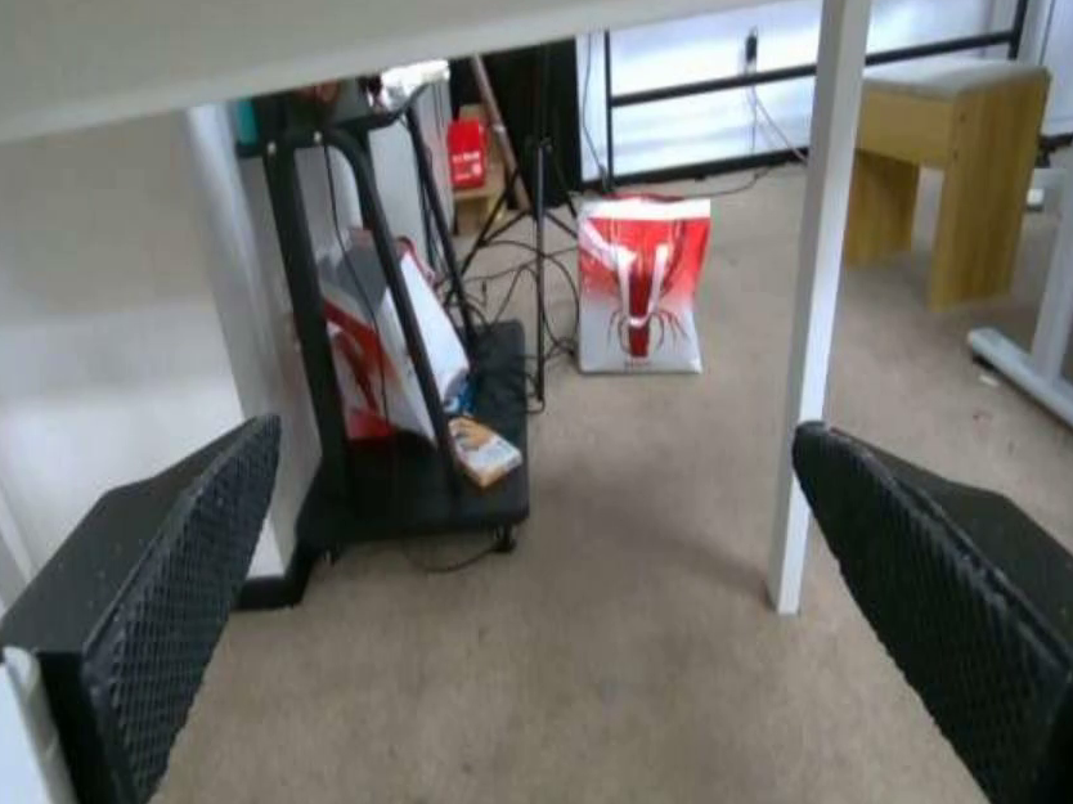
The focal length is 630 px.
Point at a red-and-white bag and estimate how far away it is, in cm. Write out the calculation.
Pixel: (640, 242)
Opposite edges: (580, 283), (697, 284)
Span in pixels = √((697 - 580)² + (284 - 283)²) = 117 px
Actual span ≈ 26.0 cm
Depth = focal length × actual span / span in pixels = 630 × 26.0 / 117 = 140.0 cm
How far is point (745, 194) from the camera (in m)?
2.52
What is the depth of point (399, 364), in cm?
107.2
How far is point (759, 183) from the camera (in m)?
2.61
